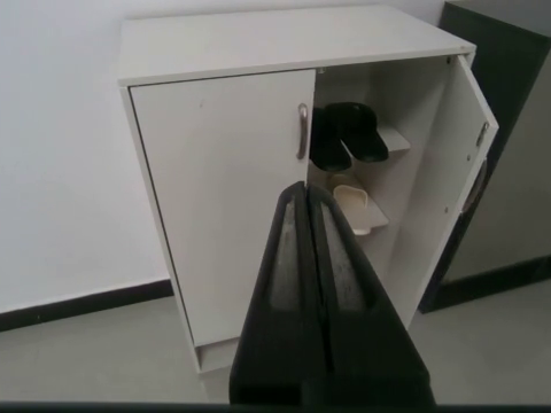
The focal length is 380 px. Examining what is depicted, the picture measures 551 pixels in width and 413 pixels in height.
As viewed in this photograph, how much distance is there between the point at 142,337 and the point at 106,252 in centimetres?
25.4

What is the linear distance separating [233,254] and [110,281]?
52.3cm

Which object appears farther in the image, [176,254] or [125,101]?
[176,254]

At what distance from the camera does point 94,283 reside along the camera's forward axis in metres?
1.00

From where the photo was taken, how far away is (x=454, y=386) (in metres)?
0.95

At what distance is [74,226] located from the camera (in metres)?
0.86

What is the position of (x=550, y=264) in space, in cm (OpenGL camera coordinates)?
(84.0, -17.7, -113.3)

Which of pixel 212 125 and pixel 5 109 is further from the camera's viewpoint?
pixel 5 109

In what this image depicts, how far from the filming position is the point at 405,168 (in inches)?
29.82

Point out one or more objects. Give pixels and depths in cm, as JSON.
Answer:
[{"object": "black slippers", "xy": [351, 132], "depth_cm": 72.4}]

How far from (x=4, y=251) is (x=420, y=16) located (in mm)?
1050

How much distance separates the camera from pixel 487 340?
103.8 cm

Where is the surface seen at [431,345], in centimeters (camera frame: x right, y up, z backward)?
(42.3, -37.8, -101.0)

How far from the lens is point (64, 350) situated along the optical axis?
0.97 metres

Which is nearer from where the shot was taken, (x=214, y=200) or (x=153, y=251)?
(x=214, y=200)

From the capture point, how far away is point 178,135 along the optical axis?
48.0cm

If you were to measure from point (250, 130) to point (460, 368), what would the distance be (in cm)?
87.9

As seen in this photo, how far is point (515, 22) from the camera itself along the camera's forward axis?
65.3 cm
